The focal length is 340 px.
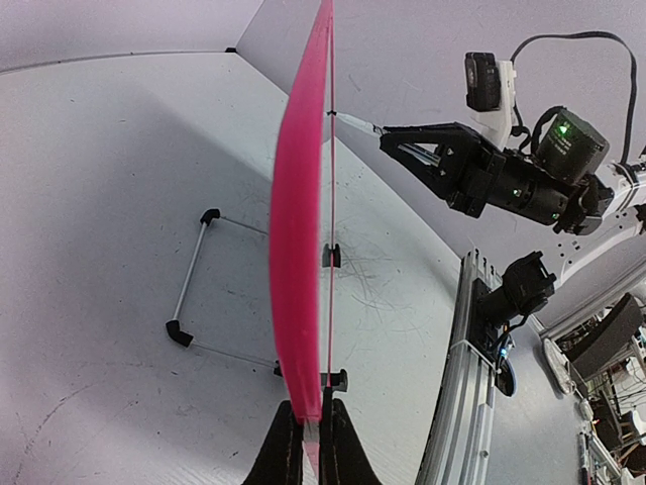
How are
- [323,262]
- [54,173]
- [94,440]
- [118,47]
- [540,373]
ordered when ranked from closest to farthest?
[94,440] < [54,173] < [323,262] < [118,47] < [540,373]

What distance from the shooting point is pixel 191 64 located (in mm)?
572

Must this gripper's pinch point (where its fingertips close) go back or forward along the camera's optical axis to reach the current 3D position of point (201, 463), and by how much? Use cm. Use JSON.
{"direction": "forward", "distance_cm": 11.4}

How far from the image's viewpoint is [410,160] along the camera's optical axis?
307 millimetres

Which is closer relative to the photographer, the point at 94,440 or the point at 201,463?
the point at 94,440

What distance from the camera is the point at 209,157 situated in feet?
1.419

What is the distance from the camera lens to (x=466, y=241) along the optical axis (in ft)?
2.311

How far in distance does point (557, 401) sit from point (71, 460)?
86.6 cm

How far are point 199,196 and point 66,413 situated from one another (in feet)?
0.883

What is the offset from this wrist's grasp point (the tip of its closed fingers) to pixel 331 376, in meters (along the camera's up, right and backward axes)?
(-0.081, 0.016, -0.215)

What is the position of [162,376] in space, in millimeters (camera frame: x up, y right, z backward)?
(-109, -119, -235)

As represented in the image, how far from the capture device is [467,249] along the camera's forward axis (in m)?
0.708

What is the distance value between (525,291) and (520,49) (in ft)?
1.483

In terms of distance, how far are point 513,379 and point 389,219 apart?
379 mm

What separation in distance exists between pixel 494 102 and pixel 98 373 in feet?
1.282

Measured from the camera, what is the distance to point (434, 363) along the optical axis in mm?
434

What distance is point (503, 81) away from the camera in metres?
0.250

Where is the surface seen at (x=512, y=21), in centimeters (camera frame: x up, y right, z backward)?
(41.1, 38.0, -49.6)

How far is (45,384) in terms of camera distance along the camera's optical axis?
0.574 ft

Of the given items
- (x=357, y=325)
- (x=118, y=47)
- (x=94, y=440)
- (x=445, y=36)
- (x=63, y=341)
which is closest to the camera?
(x=94, y=440)

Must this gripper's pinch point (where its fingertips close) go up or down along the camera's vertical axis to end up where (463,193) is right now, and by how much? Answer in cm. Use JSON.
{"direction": "up", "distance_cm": 9.0}

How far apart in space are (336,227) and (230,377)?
28.4cm

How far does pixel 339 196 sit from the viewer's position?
1.842 feet

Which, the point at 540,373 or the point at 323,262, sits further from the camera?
the point at 540,373

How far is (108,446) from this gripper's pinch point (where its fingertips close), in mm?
189

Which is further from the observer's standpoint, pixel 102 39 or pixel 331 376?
pixel 102 39

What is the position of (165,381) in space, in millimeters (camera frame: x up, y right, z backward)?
(-112, -116, -234)
